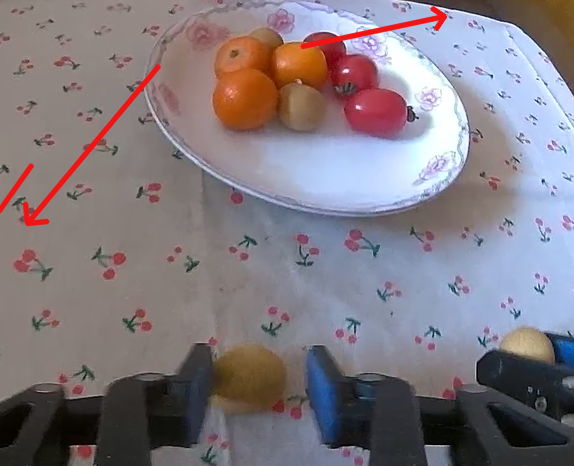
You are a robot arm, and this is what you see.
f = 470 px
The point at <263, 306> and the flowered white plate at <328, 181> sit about 7.9 cm from each other.
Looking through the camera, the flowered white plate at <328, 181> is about 25.0 cm away.
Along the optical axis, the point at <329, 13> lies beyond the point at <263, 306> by 9.7 cm.
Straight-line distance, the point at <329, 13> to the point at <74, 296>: 24.9 cm.
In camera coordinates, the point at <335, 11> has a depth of 30.8 cm.
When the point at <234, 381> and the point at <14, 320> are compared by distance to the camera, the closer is the point at <234, 381>.
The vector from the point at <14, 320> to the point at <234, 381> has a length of 10.5 cm.
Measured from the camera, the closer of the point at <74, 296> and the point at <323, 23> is the point at <74, 296>.
